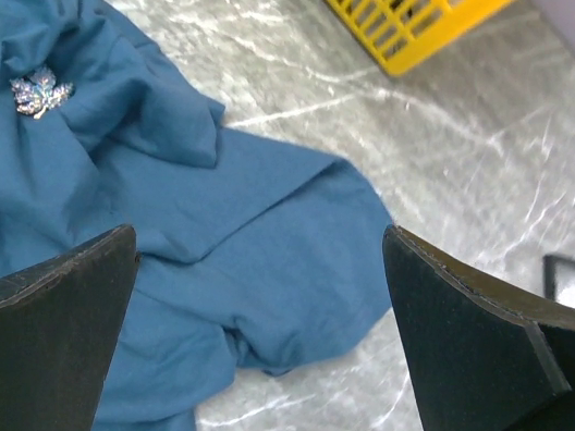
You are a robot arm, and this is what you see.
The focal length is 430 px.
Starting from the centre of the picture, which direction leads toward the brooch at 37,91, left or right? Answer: left
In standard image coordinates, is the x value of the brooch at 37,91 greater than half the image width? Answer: no
